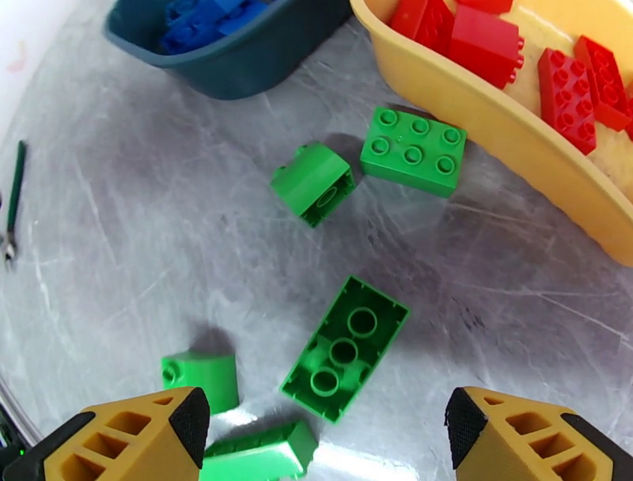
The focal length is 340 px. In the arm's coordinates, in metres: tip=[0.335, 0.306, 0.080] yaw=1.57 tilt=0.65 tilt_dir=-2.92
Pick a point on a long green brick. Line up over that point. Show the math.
Long green brick: at (343, 357)
Where the gripper would land: (350, 371)
Error right in the picture ≈ -0.003 m
Error up in the picture ≈ 0.007 m
Picture right, in the arm's axes = (cos(yaw), sin(yaw)) = (cos(1.57), sin(1.57)) = (0.001, 1.000)
Picture up, in the arm's axes = (-sin(yaw), cos(yaw)) = (-1.000, 0.001)
Move = error right × picture right + error up × picture up = -0.003 × (0.001, 1.000) + 0.007 × (-1.000, 0.001) = (-0.007, -0.003) m
New position = tip + move = (0.335, 0.306) + (-0.007, -0.003) = (0.328, 0.303) m
Distance to move = √((-0.007)² + (-0.003)²) = 0.008 m
Lined up before moving (within 0.02 m)? 0.008 < 0.02, so yes
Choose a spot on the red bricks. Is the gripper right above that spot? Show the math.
Red bricks: at (490, 39)
Where the gripper would land: (350, 371)
Error right in the picture ≈ 0.083 m
Error up in the picture ≈ 0.162 m
Picture right, in the arm's axes = (cos(yaw), sin(yaw)) = (cos(1.57), sin(1.57)) = (0.001, 1.000)
Picture up, in the arm's axes = (-sin(yaw), cos(yaw)) = (-1.000, 0.001)
Move = error right × picture right + error up × picture up = 0.083 × (0.001, 1.000) + 0.162 × (-1.000, 0.001) = (-0.162, 0.083) m
New position = tip + move = (0.335, 0.306) + (-0.162, 0.083) = (0.173, 0.389) m
Distance to move = √((-0.162)² + 0.083²) = 0.182 m
Lined up (within 0.02 m)? 0.182 ≥ 0.02, so no
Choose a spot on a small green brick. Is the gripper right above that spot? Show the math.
Small green brick: at (201, 377)
Where the gripper would land: (350, 371)
Error right in the picture ≈ -0.074 m
Error up in the picture ≈ -0.008 m
Picture right, in the arm's axes = (cos(yaw), sin(yaw)) = (cos(1.57), sin(1.57)) = (0.001, 1.000)
Picture up, in the arm's axes = (-sin(yaw), cos(yaw)) = (-1.000, 0.001)
Move = error right × picture right + error up × picture up = -0.074 × (0.001, 1.000) + (-0.008) × (-1.000, 0.001) = (0.008, -0.074) m
New position = tip + move = (0.335, 0.306) + (0.008, -0.074) = (0.343, 0.232) m
Distance to move = √(0.008² + (-0.074)²) = 0.074 m
Lined up (within 0.02 m)? 0.074 ≥ 0.02, so no
